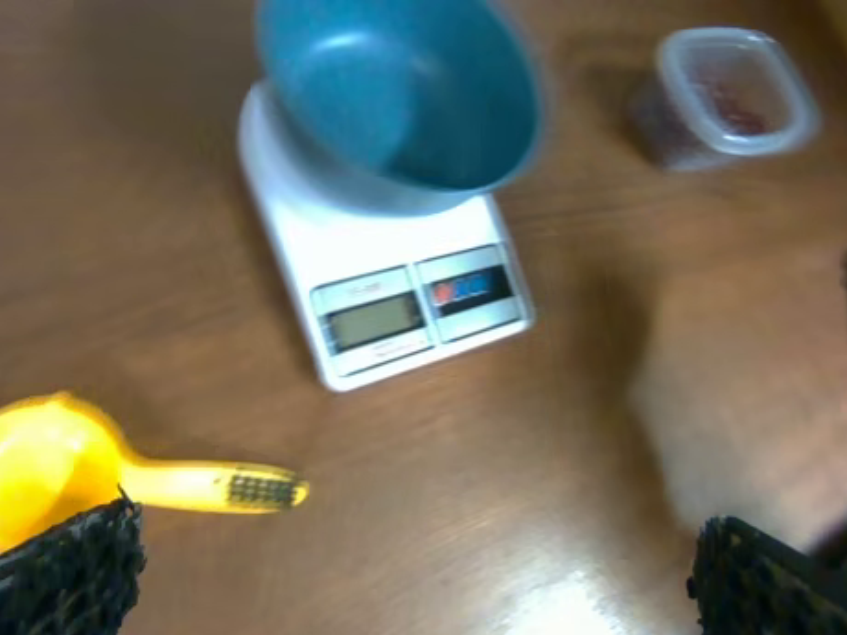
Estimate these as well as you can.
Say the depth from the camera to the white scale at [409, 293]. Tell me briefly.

Looks like 0.376 m.

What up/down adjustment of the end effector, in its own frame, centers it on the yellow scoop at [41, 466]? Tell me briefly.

The gripper should go 0.098 m down.

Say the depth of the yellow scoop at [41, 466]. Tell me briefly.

Looks like 0.264 m.

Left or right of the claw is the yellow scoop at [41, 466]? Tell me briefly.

My answer: left.

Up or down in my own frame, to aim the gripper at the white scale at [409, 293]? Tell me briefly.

Go down.

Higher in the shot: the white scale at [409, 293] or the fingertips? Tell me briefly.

The white scale at [409, 293] is higher in the shot.

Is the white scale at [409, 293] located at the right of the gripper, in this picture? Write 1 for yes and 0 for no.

0

